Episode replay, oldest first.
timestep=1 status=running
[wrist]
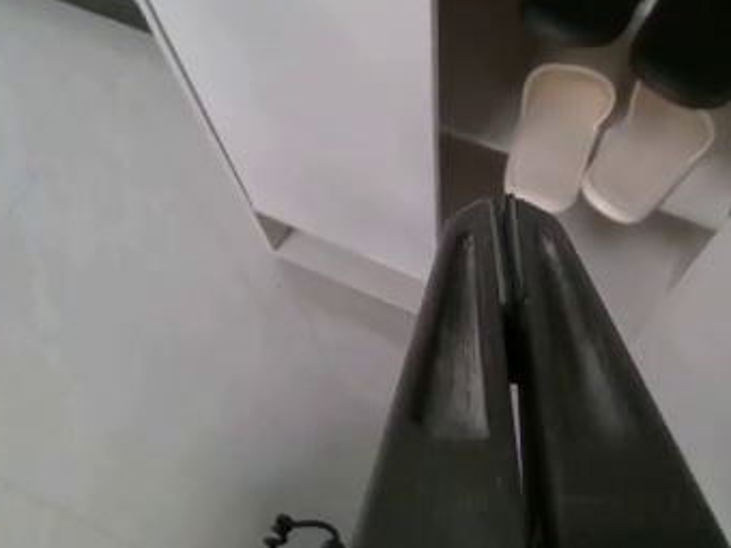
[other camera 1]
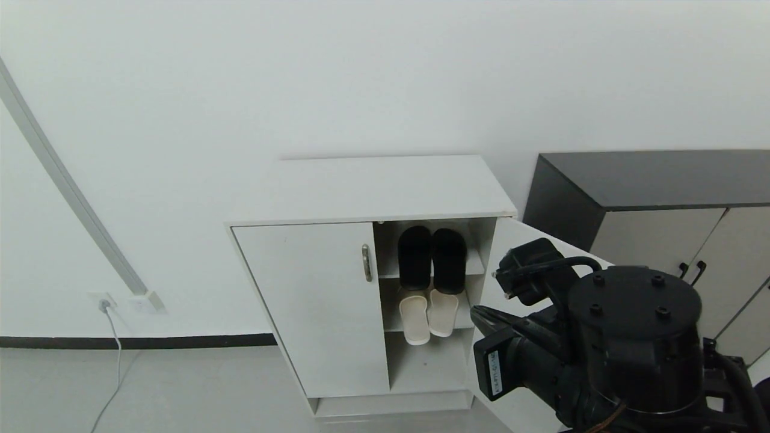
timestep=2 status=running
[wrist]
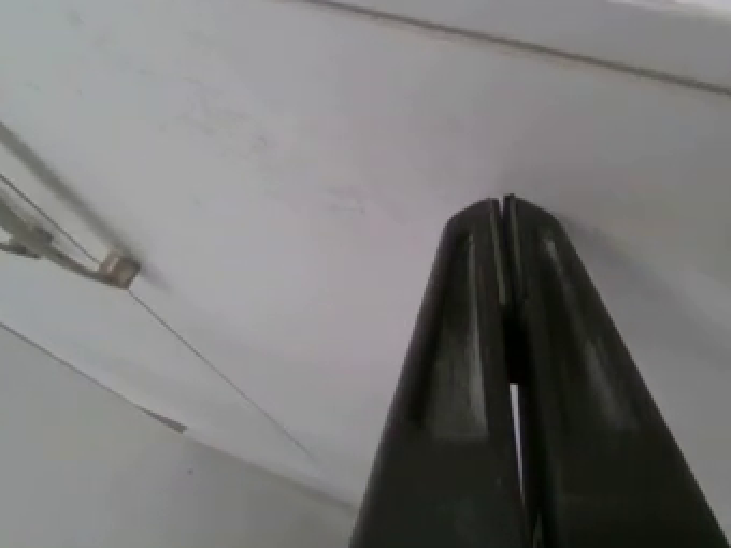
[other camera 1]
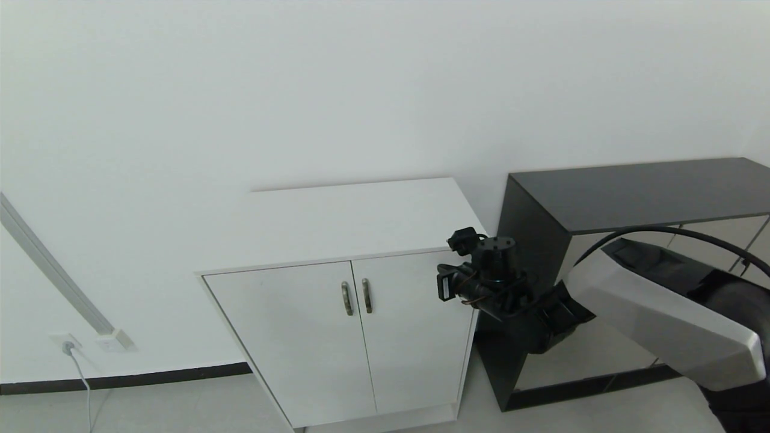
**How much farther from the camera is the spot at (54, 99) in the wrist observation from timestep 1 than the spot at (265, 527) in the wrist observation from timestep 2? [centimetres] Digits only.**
39.8

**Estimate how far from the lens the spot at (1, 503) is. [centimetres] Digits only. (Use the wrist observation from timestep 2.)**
103.6

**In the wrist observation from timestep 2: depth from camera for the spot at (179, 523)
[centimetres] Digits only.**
96.2

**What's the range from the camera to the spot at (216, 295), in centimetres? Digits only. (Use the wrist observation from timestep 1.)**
114.0

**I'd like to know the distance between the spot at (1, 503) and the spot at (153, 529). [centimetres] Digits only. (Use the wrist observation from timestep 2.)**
23.3

